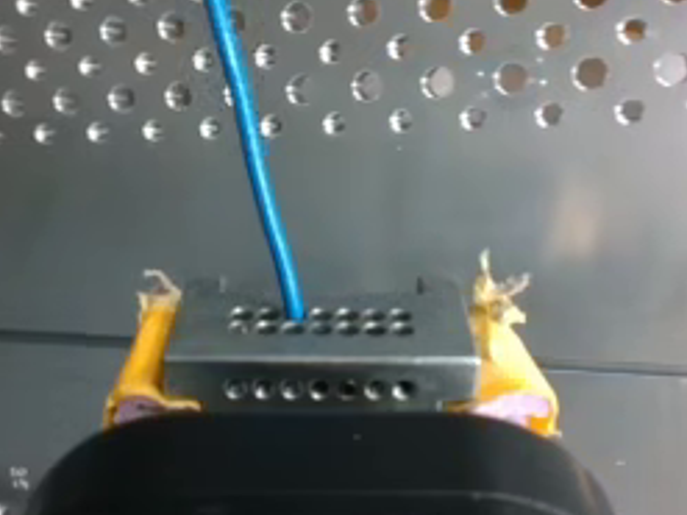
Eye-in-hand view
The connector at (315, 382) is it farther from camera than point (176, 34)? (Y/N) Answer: N
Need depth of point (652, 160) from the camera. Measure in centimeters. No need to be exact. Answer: Point (652, 160) sits about 22 centimeters away.
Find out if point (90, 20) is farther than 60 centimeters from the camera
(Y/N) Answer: N
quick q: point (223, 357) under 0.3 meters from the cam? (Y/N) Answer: Y
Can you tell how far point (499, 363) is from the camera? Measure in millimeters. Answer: I'd say 117 millimeters.
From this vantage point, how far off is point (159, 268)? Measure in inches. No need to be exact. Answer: The camera is 11 inches from point (159, 268).
